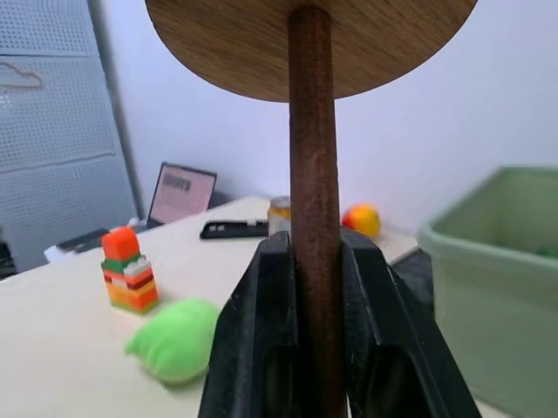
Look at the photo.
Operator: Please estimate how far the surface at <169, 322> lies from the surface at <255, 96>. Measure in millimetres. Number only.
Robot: 282
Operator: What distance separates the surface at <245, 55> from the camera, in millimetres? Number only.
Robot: 116
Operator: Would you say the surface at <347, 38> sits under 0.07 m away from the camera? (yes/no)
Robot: No
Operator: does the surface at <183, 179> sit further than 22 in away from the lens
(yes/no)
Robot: Yes
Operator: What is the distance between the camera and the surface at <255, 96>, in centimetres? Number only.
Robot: 14.0
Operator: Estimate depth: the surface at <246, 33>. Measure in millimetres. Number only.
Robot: 106
